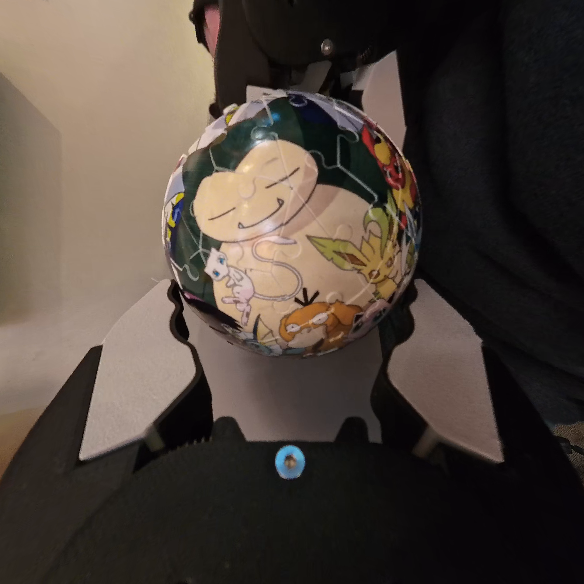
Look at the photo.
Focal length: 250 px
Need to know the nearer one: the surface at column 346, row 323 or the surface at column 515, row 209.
The surface at column 346, row 323 is closer.

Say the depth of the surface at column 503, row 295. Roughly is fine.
Depth: 6in.

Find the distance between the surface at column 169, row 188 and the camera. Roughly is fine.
Around 4in.

